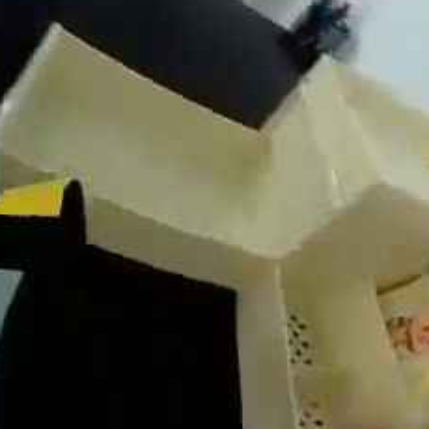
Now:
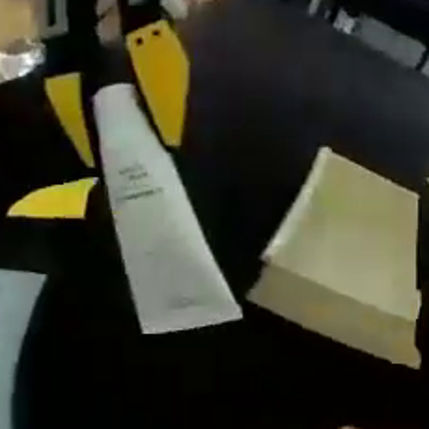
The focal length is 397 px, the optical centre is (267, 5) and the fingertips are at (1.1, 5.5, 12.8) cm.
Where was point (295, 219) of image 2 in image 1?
[20, 98]
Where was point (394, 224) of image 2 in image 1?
[137, 115]
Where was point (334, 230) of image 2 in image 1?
[73, 119]
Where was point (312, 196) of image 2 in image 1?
[39, 75]
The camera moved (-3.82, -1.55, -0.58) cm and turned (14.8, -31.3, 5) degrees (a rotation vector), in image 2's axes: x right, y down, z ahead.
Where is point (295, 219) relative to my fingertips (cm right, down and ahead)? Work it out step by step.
In image 1: (20, 98)
Lens distortion: too large to triangulate
Depth by eye: about 22.0 cm
Right of the camera: about 1.7 cm
Down from the camera: about 13.3 cm
From the fingertips = (right, down, depth) - fingertips = (1.7, 13.3, 22.0) - (1.1, 5.5, 12.8) = (0.6, 7.8, 9.2) cm
Would the fingertips close on that exact spot? no
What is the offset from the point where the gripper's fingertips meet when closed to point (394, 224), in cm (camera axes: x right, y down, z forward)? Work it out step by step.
In image 1: (137, 115)
Lens distortion: too large to triangulate
Depth by eye: about 27.5 cm
Right of the camera: about 10.3 cm
Down from the camera: about 17.9 cm
From the fingertips = (right, down, depth) - fingertips = (10.3, 17.9, 27.5) - (1.1, 5.5, 12.8) = (9.2, 12.4, 14.7) cm
Would the fingertips close on that exact spot? no
